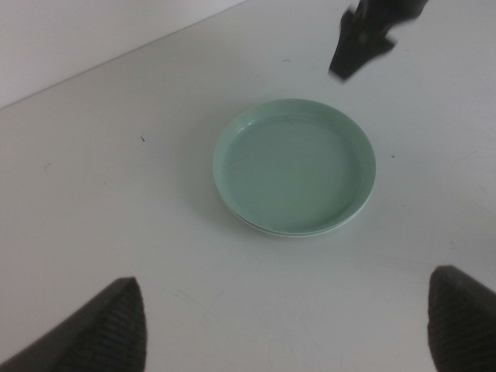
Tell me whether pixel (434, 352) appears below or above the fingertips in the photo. Below
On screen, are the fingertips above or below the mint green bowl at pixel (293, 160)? Below
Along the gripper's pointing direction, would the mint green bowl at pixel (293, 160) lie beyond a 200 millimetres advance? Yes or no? Yes
